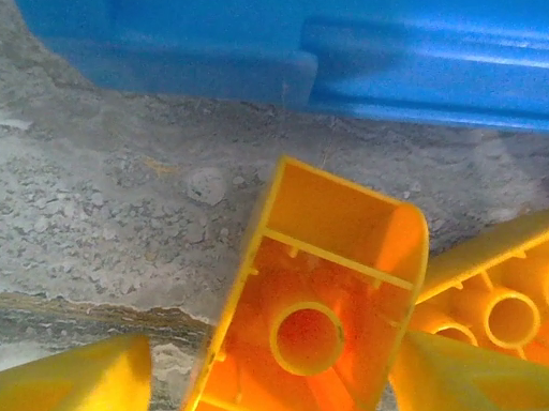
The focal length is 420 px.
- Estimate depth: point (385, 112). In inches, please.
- approximately 4 inches
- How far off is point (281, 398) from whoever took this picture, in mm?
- approximately 85 millimetres
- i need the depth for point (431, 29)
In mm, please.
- approximately 61 millimetres
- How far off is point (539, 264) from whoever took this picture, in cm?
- approximately 10 centimetres
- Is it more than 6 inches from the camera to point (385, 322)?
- no
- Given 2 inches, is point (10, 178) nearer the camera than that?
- no
